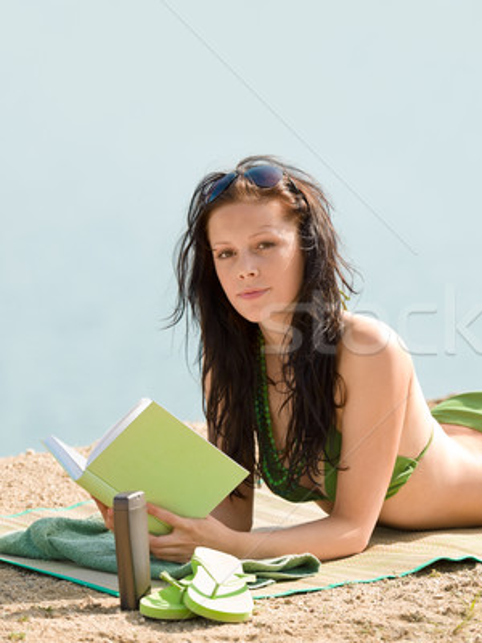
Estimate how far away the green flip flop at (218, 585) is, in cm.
585.9
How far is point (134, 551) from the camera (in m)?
5.707
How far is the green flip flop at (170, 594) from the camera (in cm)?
576.2
